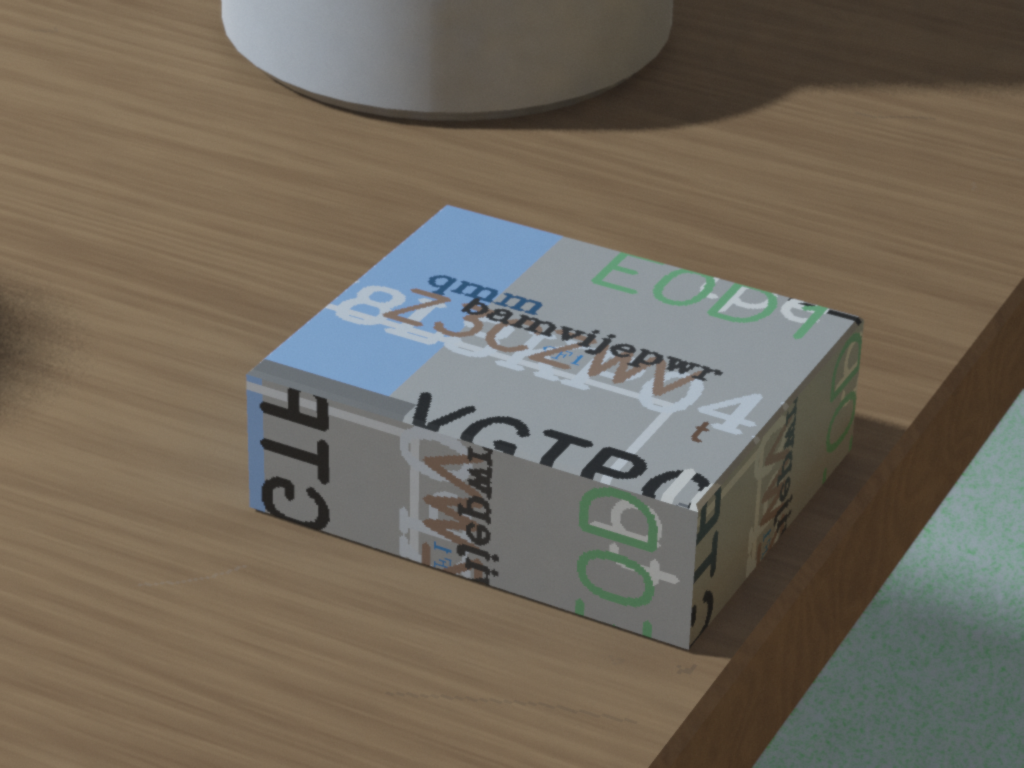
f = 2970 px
Q1. What's the range from the camera to the surface at 718,133? Roughly is fine. Answer in a sentence.
A1. Measured from the camera, the surface at 718,133 is 65 centimetres away.

Q2. How far back from the lens is the box at 556,420? Roughly is fine. Answer in a sentence.
A2. Relative to the camera, the box at 556,420 sits at a depth of 49 centimetres.

Q3. Can you estimate how far the surface at 718,133 is from the box at 556,420? Roughly is fine. Answer in a sentence.
A3. The real-world distance between the box at 556,420 and the surface at 718,133 is approximately 17 centimetres.

